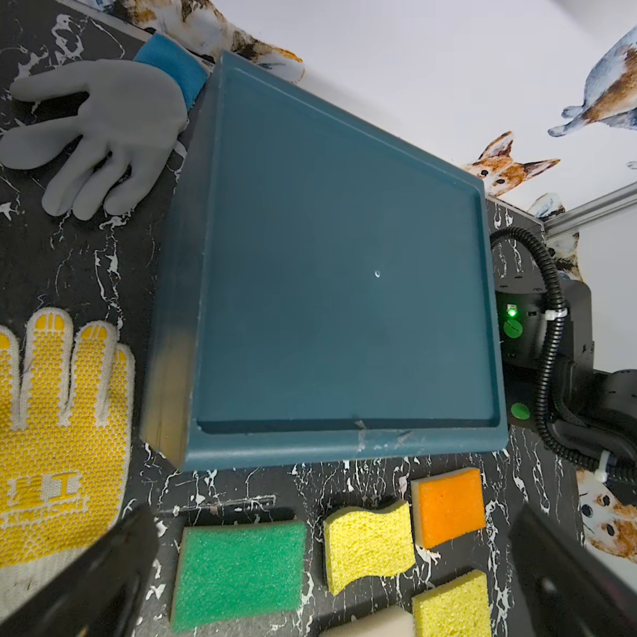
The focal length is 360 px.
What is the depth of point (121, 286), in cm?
33.6
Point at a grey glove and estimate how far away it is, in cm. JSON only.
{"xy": [99, 134], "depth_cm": 32.7}
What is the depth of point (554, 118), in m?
0.549
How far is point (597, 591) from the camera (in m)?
0.069
